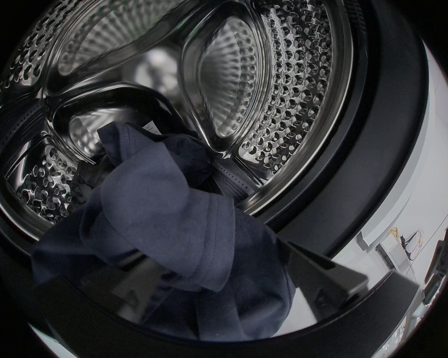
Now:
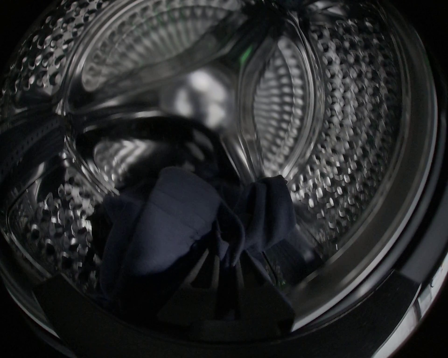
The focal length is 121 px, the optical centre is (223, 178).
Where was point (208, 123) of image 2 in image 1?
[163, 91]
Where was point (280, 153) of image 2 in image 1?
[232, 116]
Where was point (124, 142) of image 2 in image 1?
[94, 115]
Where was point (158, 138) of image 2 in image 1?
[122, 107]
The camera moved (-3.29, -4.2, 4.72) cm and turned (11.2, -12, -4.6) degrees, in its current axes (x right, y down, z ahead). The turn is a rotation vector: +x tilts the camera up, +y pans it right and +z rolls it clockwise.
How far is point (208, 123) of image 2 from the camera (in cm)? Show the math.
Match in image 1: (163, 91)
Lens distortion: too large to triangulate
Depth by eye ≈ 16.3 cm
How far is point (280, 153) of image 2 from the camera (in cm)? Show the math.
Match in image 1: (232, 116)
Lens distortion: too large to triangulate
Depth by eye ≈ 26.1 cm
